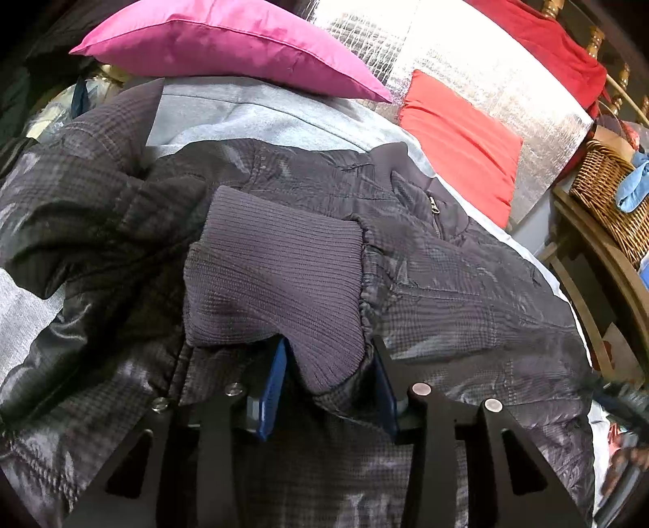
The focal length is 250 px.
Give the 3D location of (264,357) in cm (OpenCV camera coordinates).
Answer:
(-2.3, 3.1, 9.3)

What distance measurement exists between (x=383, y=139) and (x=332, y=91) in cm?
11.3

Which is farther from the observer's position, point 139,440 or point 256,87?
point 256,87

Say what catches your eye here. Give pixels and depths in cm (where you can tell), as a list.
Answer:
- dark jacket (467, 284)
- grey bed cover (260, 110): 26.2 cm
- basket (609, 187)

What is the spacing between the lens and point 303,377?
0.102m

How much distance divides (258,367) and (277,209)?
0.276ft

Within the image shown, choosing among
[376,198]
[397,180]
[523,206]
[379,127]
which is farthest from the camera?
[523,206]

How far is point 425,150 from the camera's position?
50.0cm

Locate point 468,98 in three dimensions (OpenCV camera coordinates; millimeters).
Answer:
(446, -553, 508)

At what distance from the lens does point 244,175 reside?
0.193 m

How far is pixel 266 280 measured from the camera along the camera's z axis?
0.359 ft

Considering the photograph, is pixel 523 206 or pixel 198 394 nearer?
pixel 198 394

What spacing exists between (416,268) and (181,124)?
0.330m

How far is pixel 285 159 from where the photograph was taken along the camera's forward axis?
0.761 feet

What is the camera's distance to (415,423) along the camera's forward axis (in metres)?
0.063

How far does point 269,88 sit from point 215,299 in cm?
31.2

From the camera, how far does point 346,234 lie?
0.142 meters

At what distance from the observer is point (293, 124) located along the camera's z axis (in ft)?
0.903
